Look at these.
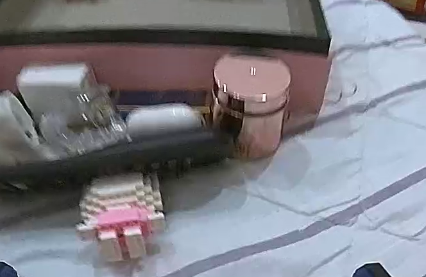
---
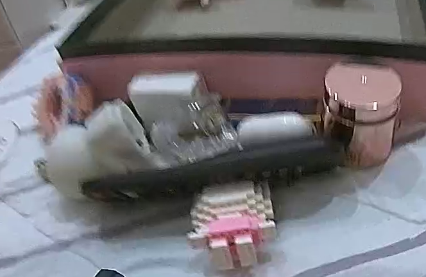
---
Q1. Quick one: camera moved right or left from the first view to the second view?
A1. left

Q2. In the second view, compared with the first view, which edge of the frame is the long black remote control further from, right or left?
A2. left

